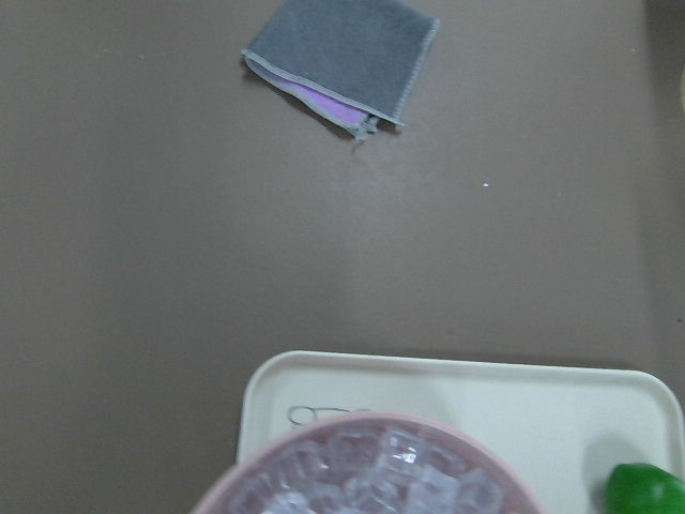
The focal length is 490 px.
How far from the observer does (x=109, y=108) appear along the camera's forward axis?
0.37m

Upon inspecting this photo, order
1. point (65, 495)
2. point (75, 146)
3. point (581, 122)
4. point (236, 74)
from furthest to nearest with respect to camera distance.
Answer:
point (581, 122) > point (236, 74) > point (75, 146) > point (65, 495)

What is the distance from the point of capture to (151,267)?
0.35m

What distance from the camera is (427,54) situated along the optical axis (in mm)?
422

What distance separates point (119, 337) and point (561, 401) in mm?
312

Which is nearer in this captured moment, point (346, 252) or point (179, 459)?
point (179, 459)

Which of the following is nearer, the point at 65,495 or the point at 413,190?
the point at 65,495

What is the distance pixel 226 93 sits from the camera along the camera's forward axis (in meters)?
0.39

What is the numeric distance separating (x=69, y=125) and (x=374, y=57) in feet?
0.79

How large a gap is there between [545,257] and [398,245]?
0.382 ft

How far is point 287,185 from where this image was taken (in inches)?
14.79

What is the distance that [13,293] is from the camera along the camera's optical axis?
1.090ft

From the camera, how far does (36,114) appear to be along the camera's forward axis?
0.37m

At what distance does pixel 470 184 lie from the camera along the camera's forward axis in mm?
395

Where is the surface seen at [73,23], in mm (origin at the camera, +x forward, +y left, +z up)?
(390, 214, 184)

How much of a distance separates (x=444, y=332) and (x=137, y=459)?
8.77 inches

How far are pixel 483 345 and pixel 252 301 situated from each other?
17.0 centimetres

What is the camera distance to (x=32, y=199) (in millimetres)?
350

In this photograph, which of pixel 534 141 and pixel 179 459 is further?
pixel 534 141

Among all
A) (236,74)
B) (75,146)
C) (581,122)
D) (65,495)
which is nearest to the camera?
(65,495)

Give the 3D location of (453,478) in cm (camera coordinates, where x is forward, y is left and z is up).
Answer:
(25.7, -5.7, -11.6)

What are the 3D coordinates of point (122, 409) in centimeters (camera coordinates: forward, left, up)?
(32.2, 14.4, -10.0)

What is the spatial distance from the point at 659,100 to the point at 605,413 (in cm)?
28.2
